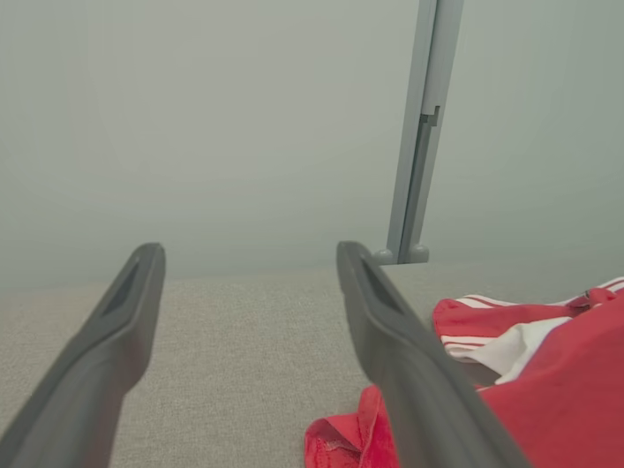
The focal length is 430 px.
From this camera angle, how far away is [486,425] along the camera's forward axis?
0.214 feet

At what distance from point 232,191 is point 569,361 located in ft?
1.84

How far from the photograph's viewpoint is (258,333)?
382mm

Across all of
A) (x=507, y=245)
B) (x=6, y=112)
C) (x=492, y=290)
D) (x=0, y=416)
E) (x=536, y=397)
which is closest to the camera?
(x=536, y=397)

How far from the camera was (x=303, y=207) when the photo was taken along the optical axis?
0.77 m

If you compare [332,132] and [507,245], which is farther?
[507,245]

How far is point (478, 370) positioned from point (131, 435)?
25.4cm

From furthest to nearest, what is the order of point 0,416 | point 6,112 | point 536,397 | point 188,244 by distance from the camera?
point 188,244, point 6,112, point 0,416, point 536,397

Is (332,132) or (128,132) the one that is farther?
(332,132)

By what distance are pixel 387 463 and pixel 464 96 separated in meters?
0.67

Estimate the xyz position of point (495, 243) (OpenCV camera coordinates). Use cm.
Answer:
(36.6, 1.9, 92.0)

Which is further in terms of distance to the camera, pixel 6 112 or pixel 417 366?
pixel 6 112

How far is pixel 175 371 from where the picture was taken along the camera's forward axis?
332 mm

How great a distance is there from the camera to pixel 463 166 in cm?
82.8

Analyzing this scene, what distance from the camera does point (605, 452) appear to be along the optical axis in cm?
24.5

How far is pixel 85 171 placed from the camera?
0.65 metres

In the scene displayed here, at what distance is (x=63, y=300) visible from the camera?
0.43 metres

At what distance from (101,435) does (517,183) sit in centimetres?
91.6

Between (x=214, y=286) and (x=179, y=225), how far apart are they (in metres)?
0.29

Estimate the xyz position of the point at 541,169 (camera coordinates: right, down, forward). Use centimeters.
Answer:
(43.0, -12.1, 86.6)

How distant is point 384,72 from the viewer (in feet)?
2.33

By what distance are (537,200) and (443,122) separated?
0.890ft

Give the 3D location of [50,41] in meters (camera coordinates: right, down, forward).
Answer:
(-0.367, -0.272, 0.560)
